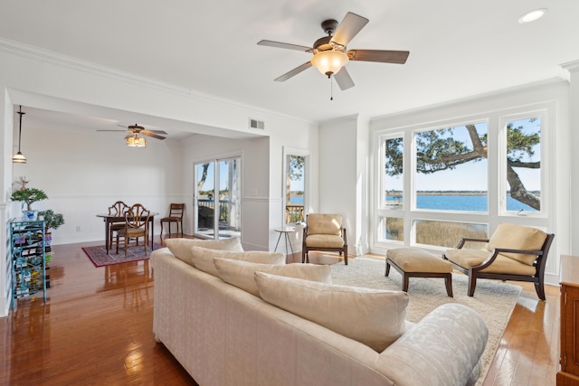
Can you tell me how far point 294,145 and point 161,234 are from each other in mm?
4488

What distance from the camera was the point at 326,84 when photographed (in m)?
3.89

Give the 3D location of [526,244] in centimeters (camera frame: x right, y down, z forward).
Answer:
(275, 60, 322)

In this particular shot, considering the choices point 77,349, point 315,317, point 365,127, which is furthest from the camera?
point 365,127

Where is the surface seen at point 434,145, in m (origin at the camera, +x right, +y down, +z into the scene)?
(2.64, -0.85, 5.05)

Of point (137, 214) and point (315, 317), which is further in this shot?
point (137, 214)

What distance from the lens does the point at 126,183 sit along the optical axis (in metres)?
7.32

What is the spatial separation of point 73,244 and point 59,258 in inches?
57.8

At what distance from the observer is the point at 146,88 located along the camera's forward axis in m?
3.74

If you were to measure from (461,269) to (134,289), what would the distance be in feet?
13.4

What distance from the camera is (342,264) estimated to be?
15.5 feet

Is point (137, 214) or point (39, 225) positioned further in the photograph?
point (137, 214)

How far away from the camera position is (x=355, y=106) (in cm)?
486

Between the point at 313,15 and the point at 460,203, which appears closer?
the point at 313,15

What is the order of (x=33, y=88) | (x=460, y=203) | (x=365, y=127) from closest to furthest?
1. (x=33, y=88)
2. (x=460, y=203)
3. (x=365, y=127)

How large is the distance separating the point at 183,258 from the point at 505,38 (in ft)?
11.8

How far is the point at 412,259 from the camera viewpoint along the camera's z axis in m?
3.29

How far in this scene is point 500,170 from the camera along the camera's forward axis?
4270mm

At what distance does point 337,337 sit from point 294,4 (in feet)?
7.88

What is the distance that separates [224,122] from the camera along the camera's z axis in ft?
15.0

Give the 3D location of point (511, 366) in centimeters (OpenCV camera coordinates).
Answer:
(163, 127, 204)

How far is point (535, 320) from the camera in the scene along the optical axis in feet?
8.93

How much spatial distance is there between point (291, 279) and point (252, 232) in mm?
4439
